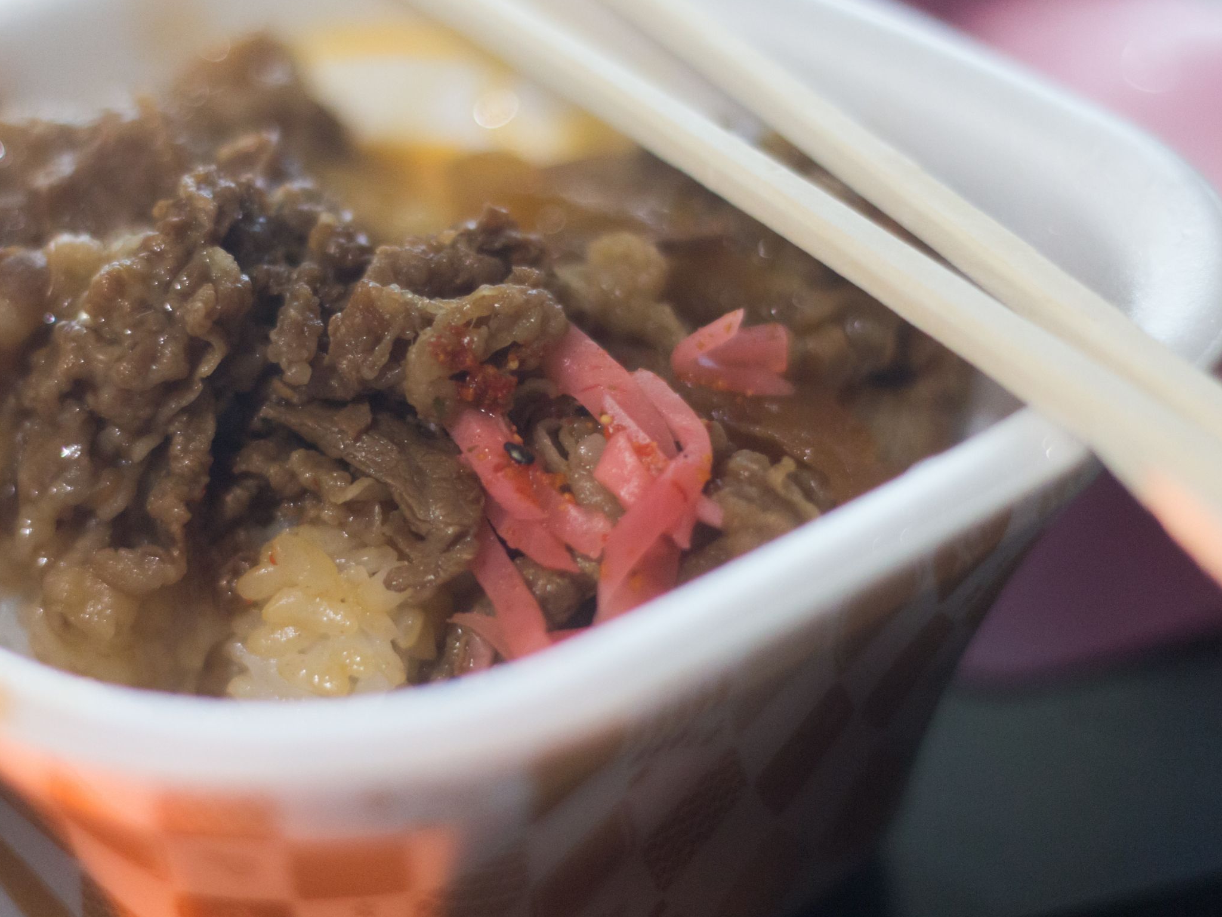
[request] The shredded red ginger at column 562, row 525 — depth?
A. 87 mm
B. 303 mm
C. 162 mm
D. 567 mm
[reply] C
